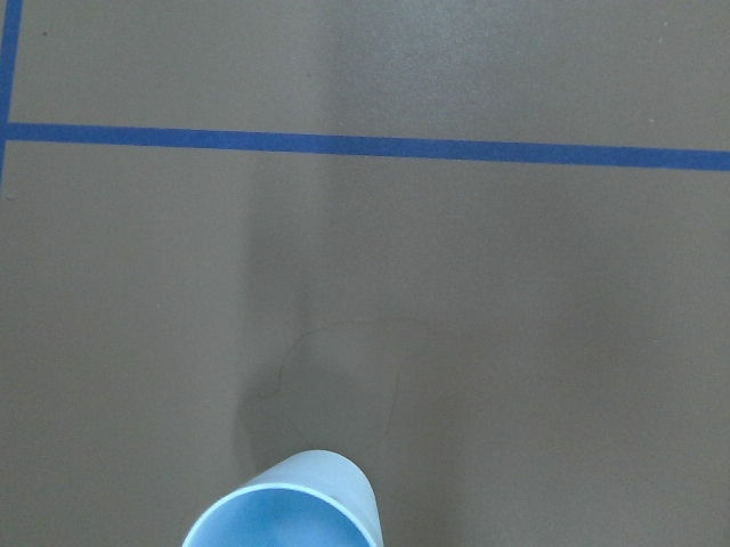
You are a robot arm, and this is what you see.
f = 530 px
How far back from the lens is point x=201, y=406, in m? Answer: 0.277
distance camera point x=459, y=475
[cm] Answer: 26.5
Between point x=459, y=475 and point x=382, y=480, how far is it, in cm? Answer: 3.9
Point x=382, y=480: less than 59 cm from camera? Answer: Yes.
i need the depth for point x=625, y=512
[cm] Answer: 25.8
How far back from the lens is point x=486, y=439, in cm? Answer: 26.5
